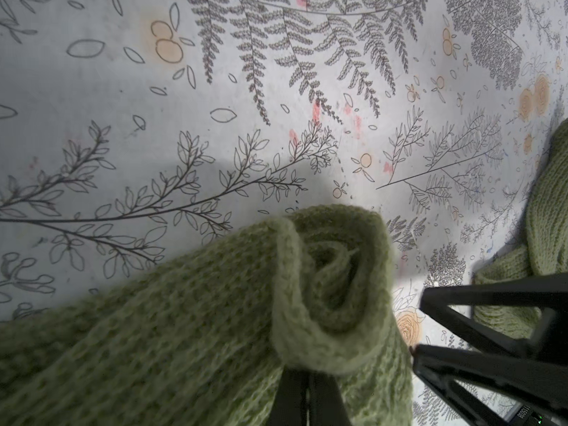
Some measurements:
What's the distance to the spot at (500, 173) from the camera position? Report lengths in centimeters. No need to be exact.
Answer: 22 centimeters
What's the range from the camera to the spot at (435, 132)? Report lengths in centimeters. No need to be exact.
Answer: 17 centimeters
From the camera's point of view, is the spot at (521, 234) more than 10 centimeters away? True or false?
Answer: true
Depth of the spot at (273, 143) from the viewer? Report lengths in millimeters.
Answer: 114 millimeters
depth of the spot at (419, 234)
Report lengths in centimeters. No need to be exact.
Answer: 17 centimeters
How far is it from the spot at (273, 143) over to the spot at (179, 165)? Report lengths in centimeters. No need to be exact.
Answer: 4 centimeters
